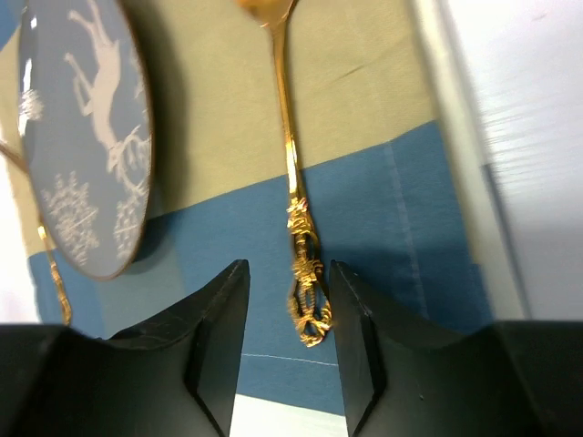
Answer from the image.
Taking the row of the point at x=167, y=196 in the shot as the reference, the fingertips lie below it.
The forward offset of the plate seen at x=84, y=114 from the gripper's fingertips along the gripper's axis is 14.5 cm.
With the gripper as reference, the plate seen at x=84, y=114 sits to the left.
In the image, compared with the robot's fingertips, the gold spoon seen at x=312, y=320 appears lower.
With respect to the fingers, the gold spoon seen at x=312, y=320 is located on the right.
